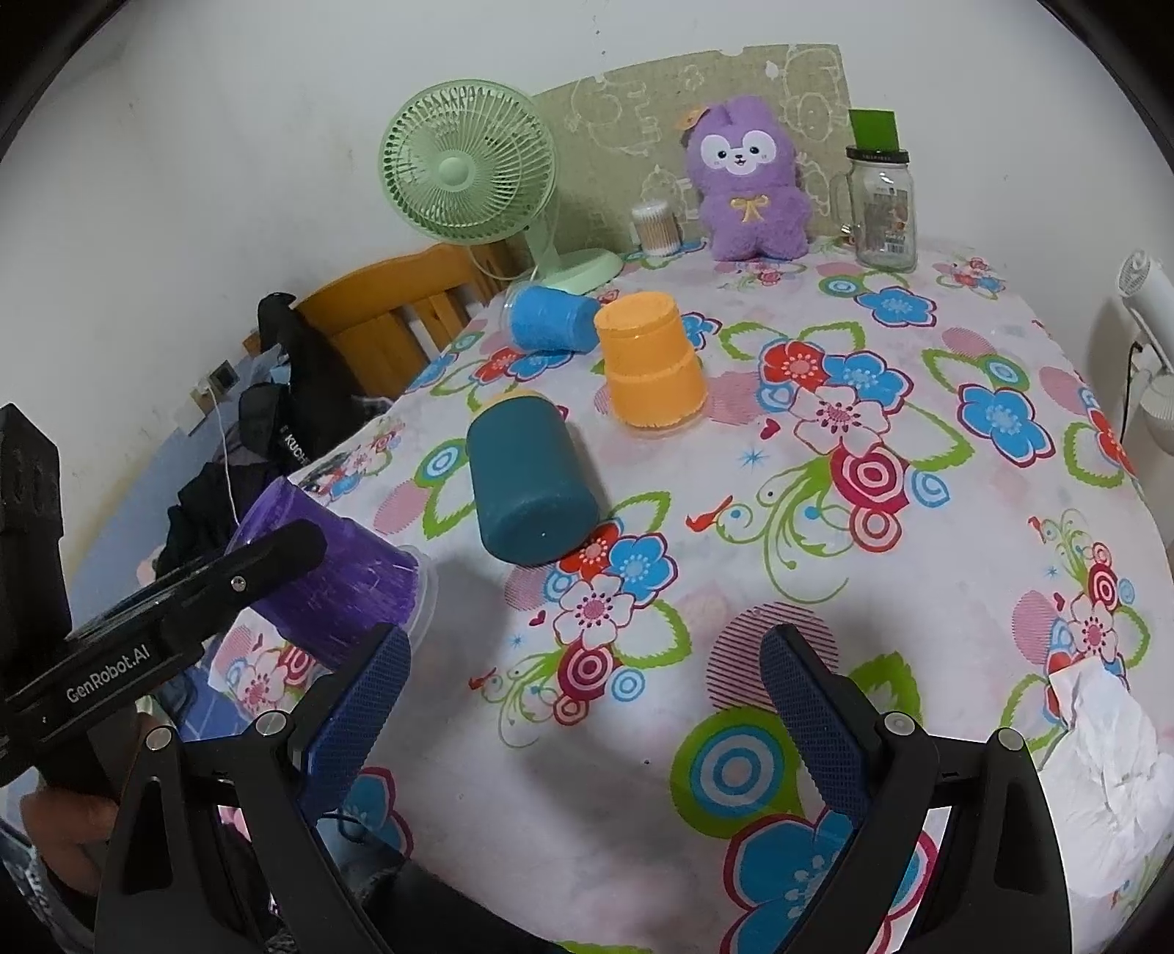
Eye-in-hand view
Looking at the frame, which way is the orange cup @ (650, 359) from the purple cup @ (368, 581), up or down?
up

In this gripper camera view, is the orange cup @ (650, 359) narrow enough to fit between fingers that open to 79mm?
Yes

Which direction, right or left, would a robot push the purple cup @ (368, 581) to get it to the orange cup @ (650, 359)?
right

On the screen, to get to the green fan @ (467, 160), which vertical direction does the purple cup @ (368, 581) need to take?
up

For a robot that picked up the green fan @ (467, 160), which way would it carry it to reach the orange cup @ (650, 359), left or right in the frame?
right

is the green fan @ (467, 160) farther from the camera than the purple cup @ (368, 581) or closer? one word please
farther

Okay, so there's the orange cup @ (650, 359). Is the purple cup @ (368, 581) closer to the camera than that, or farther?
closer

